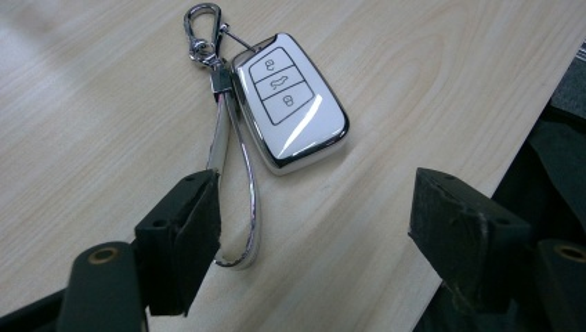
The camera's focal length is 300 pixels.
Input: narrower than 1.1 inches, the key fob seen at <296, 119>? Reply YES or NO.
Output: NO.
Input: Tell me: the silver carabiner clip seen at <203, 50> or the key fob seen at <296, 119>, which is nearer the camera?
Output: The key fob.
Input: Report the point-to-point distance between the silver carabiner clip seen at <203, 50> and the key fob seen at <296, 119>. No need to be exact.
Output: 3 inches.
